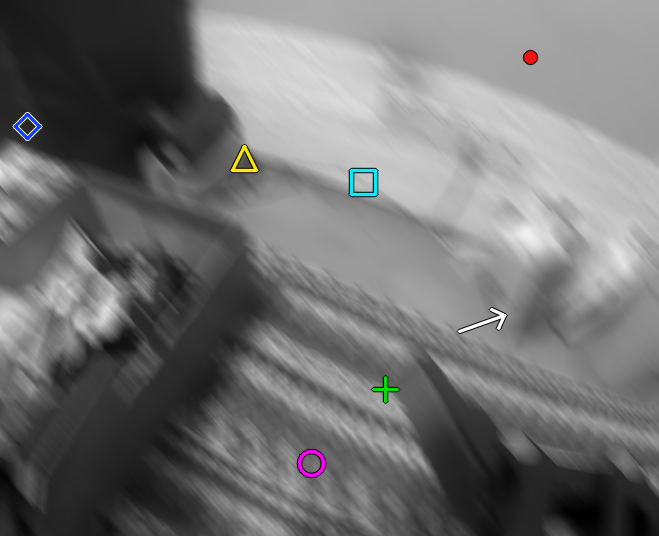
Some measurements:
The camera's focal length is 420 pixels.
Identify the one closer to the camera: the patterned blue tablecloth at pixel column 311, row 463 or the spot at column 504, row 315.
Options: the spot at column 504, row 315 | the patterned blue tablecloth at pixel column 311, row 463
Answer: the patterned blue tablecloth at pixel column 311, row 463
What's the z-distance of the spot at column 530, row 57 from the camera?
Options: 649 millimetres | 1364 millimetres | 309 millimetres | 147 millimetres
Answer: 649 millimetres
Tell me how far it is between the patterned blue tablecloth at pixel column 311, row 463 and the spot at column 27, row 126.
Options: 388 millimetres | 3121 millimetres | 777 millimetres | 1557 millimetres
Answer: 777 millimetres
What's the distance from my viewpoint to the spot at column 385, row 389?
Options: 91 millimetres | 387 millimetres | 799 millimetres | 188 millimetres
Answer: 387 millimetres
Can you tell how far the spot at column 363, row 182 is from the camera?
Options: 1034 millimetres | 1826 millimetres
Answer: 1034 millimetres
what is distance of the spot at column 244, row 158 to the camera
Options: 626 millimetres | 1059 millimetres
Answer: 1059 millimetres
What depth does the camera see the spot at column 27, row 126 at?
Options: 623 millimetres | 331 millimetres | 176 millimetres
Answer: 623 millimetres
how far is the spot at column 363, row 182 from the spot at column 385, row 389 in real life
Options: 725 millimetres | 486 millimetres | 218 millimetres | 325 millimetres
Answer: 725 millimetres
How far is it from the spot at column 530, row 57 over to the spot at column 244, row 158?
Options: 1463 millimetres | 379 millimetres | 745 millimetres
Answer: 745 millimetres
